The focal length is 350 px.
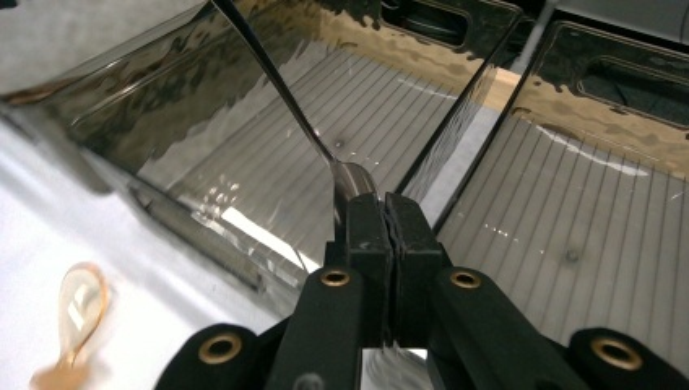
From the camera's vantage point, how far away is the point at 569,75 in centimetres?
26.5

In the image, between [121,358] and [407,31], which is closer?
[121,358]

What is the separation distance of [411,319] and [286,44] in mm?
296

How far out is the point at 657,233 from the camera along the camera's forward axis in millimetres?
230

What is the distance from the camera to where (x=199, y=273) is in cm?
20.7

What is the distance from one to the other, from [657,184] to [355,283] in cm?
29.3

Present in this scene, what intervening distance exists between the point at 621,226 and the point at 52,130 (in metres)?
0.351

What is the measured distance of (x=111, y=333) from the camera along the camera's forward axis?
18.6 cm

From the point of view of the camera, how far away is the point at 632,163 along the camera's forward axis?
26.5 cm

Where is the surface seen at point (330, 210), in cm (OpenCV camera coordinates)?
(-0.9, 1.0, 23.5)

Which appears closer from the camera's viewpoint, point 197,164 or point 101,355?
point 101,355

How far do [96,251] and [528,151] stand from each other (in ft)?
1.005

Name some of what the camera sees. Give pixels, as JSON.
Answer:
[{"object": "metal spoon", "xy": [277, 80]}]

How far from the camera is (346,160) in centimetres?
26.2

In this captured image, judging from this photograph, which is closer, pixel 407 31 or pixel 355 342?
pixel 355 342

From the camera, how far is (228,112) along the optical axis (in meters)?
0.277

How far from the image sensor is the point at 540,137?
0.280 m

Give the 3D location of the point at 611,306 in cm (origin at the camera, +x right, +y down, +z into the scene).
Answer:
(15.3, 6.4, 20.0)
